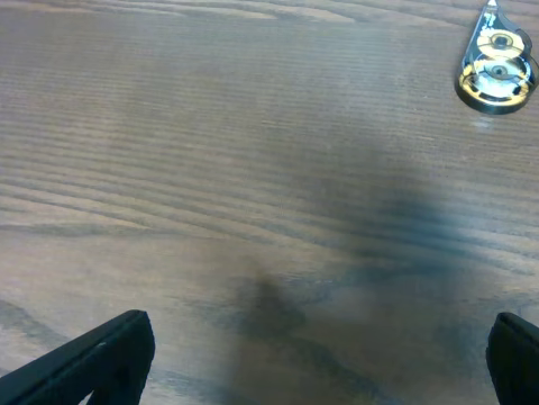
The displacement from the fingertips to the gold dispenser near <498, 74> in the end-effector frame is 11.1 centimeters right, 4.5 centimeters up and 16.3 centimeters forward.
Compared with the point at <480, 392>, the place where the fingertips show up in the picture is higher.
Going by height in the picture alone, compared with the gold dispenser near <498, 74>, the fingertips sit lower.
